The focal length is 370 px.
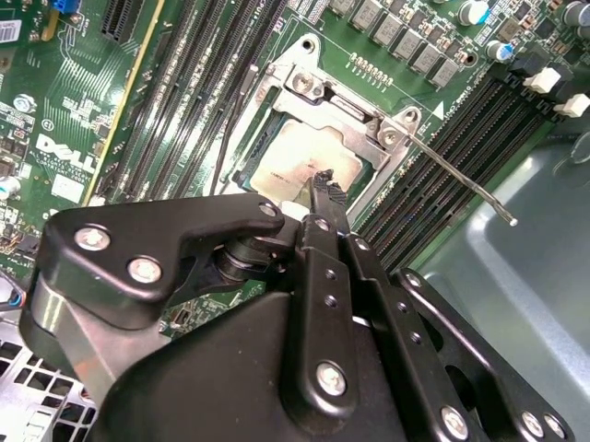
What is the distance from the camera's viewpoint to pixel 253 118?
16.2cm

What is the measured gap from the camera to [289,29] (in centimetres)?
14.6

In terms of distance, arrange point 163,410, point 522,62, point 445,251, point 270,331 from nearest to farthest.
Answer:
point 163,410 < point 270,331 < point 522,62 < point 445,251

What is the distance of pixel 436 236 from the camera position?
198 millimetres

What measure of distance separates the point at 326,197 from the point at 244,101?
55 millimetres

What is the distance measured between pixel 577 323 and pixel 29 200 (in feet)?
0.803

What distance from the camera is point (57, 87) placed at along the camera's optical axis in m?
0.154

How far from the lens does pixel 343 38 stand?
0.486 feet

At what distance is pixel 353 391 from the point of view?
0.065m

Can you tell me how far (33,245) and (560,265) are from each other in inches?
9.69

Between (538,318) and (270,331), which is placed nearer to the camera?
(270,331)

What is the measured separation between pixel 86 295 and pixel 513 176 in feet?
0.633

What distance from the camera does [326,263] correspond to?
100mm

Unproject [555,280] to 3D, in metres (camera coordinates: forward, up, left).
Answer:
(0.146, -0.025, -0.106)

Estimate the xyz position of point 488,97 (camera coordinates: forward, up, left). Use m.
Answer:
(0.159, 0.053, -0.085)

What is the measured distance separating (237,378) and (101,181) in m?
0.131

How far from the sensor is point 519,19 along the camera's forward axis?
0.147 meters

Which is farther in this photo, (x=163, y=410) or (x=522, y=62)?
(x=522, y=62)

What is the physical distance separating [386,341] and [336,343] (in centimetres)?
1.9

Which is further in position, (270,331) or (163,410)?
(270,331)

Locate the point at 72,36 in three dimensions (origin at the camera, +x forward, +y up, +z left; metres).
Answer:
(0.144, 0.073, 0.088)

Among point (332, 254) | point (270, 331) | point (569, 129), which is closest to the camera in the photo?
point (270, 331)

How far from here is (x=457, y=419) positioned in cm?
6.8
